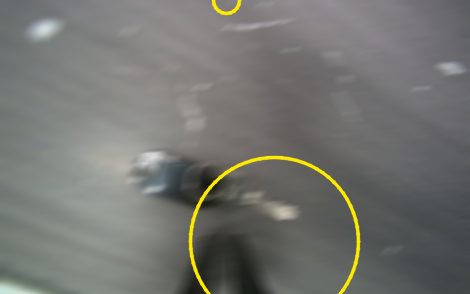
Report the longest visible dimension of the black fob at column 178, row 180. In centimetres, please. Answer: roughly 5 cm
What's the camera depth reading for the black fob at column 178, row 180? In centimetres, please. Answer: roughly 9 cm
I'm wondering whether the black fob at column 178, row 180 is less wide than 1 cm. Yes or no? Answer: no
